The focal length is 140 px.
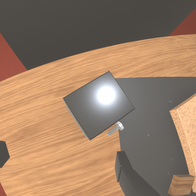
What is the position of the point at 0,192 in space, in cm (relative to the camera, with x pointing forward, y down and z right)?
(81.9, 90.1, -91.4)

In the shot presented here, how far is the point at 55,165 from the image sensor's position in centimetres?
16.6

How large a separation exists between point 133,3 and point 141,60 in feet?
1.39

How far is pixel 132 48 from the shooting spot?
226 millimetres

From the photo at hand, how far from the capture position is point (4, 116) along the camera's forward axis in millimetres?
167

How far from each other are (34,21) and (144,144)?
49.0 centimetres

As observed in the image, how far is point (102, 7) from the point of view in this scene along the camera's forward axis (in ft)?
1.49

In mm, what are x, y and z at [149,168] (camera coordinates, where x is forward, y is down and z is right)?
(184, 111, 82)

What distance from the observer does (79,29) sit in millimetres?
542

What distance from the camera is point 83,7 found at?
1.379ft

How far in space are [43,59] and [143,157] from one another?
0.65 metres

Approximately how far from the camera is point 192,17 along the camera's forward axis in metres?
1.81

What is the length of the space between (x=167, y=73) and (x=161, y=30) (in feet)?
2.52

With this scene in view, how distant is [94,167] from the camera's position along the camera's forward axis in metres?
0.17

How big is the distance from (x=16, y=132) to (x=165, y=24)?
3.097 feet

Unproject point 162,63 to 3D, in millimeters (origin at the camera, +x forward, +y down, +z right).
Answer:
(231, -66, 122)

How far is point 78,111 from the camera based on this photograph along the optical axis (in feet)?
0.40
